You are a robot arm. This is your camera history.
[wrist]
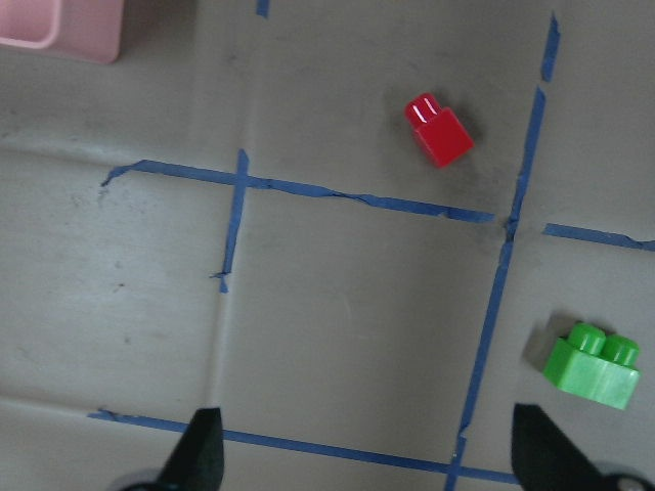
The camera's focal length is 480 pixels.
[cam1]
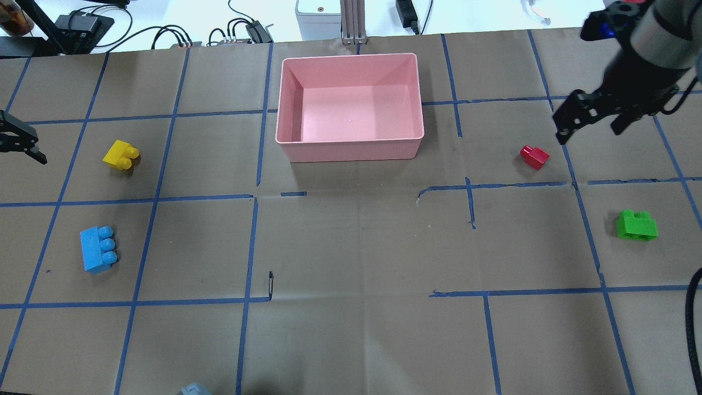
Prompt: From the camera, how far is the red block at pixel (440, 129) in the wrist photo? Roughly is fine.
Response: Somewhere near 37 centimetres.

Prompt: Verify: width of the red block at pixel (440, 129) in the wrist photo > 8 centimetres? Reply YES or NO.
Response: NO

